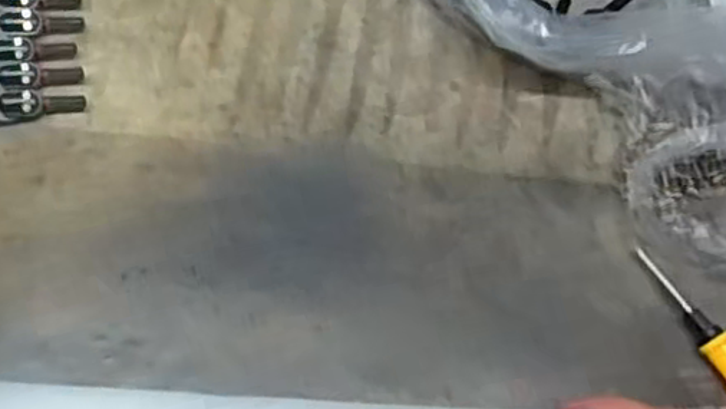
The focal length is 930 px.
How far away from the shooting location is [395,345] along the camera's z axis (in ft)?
1.40

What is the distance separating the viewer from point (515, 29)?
1.451ft

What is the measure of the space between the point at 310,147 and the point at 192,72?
0.239ft

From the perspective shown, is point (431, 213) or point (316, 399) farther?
point (431, 213)

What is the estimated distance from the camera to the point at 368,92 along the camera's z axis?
1.567 ft

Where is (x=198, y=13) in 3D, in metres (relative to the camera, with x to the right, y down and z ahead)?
(-0.087, -0.100, 0.485)

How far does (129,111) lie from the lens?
460 mm

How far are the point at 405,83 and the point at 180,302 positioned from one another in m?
0.16

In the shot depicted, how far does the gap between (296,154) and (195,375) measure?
0.12 m

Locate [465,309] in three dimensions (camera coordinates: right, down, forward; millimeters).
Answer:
(46, 49, 437)

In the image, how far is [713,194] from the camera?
468mm

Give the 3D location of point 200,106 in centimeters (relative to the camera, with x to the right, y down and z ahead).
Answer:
(-8.3, -4.9, 46.6)

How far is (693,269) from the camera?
0.45 meters

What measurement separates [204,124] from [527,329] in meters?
0.18

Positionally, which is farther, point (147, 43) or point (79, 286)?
point (147, 43)

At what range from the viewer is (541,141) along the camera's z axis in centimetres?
47.6

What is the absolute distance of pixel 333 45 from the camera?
485mm

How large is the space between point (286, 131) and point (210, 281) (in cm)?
8.7

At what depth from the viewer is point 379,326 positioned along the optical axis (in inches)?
16.94

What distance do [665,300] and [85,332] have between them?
10.45 inches
